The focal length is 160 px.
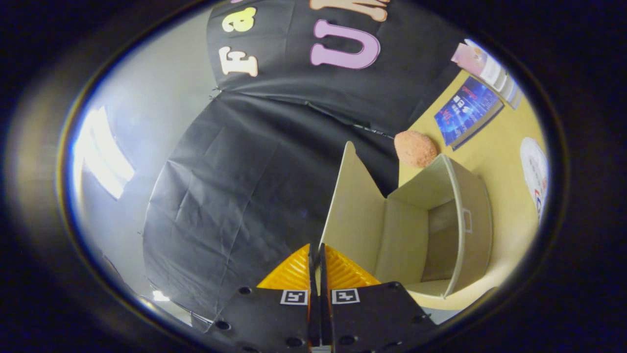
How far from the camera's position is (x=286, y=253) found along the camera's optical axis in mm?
592

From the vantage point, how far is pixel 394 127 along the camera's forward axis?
2.665ft

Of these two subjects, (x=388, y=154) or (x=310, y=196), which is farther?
(x=388, y=154)

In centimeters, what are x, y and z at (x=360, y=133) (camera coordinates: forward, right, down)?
(87.6, 24.8, -33.2)

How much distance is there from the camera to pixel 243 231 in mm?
598

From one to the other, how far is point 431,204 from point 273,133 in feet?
2.569

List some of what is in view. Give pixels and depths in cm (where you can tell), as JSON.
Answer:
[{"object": "yellow table", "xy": [494, 162]}, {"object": "blue book", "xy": [465, 112]}, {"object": "beige storage box", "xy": [474, 230]}, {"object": "fuzzy orange-pink ball", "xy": [415, 148], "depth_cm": 44.9}]

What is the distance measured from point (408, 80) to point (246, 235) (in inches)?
42.94

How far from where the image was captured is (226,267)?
1.720ft

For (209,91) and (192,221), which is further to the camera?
(209,91)

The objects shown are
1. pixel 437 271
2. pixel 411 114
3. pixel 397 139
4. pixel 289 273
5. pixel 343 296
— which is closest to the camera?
pixel 343 296

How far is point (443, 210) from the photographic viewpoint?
312 millimetres

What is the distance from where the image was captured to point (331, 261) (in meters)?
0.111

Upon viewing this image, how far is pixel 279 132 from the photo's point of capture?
79.7 centimetres

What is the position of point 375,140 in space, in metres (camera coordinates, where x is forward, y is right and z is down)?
(0.880, 0.344, -0.283)

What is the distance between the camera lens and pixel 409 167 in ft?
1.944

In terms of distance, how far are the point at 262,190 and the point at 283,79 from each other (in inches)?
28.56

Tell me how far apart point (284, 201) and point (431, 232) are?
1.855ft
